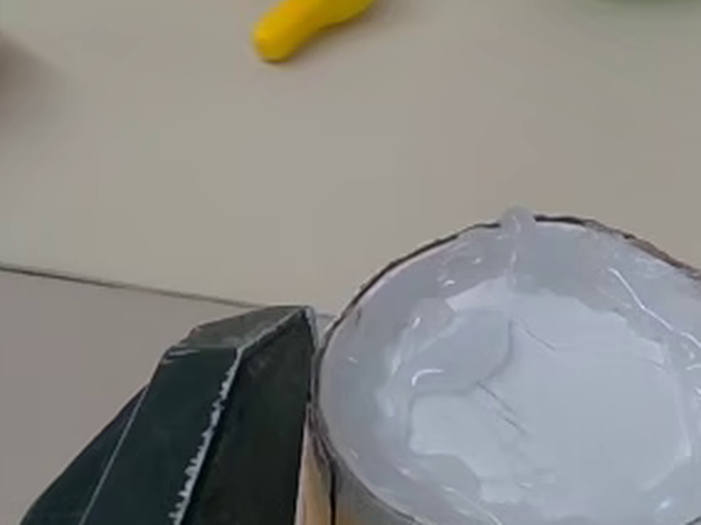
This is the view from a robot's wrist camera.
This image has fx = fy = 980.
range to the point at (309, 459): 10.2cm
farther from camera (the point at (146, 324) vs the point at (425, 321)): the point at (146, 324)
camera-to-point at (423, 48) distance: 36.1cm
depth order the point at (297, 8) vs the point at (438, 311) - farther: the point at (297, 8)
